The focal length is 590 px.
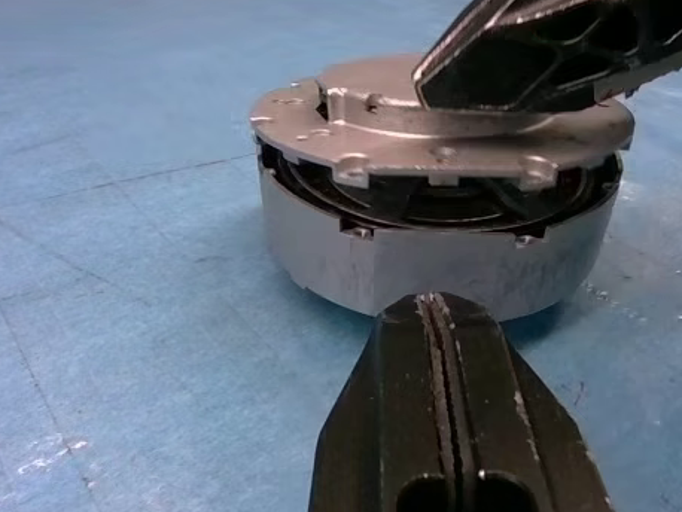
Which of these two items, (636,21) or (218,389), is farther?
(218,389)

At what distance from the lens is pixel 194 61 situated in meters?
0.285

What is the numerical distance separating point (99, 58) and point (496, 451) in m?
0.286

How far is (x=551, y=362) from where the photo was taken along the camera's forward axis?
0.135 metres

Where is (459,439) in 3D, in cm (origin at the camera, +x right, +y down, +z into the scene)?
(1.3, 2.0, 6.4)

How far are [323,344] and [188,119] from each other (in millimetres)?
136

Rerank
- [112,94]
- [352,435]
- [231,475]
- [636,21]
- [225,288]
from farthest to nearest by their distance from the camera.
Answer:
[112,94] > [225,288] > [231,475] > [636,21] > [352,435]

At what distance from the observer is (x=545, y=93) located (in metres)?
0.108

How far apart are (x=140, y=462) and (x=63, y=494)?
0.014 m

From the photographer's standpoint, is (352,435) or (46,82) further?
(46,82)

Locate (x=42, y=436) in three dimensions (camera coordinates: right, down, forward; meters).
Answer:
(-0.060, 0.037, 0.123)

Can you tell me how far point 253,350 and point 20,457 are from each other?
5.1cm

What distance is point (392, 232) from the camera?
4.65 inches

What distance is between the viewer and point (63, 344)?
14.3 cm

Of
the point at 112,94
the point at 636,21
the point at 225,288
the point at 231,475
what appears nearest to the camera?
the point at 636,21

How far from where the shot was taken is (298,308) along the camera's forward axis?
0.500ft

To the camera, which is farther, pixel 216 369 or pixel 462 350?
pixel 216 369

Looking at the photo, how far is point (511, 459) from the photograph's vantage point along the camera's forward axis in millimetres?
61

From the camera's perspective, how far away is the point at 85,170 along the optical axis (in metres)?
0.211

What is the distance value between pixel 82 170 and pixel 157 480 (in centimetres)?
13.3

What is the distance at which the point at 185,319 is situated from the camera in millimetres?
150

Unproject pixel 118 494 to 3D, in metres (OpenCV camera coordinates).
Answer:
(-0.041, 0.045, 0.113)

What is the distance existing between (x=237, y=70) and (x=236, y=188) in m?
0.102
